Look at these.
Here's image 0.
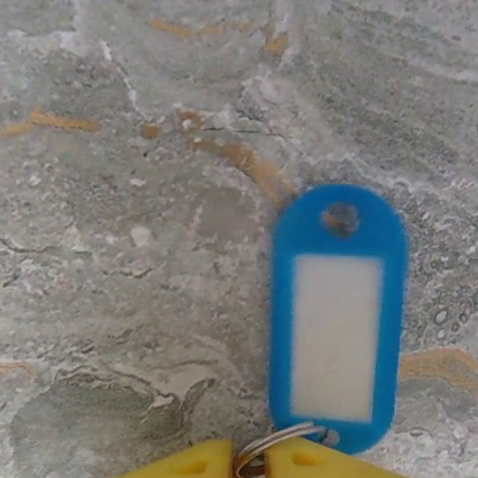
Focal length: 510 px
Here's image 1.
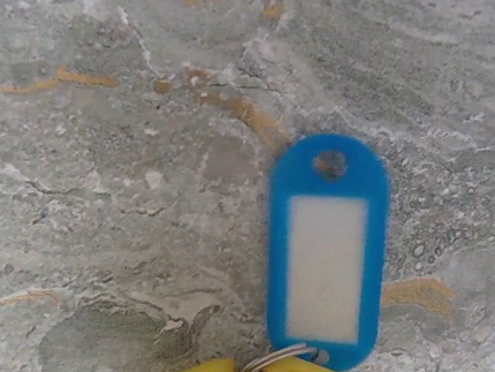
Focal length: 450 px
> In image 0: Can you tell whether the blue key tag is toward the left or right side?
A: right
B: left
A
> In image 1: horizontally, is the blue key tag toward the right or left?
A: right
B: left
A
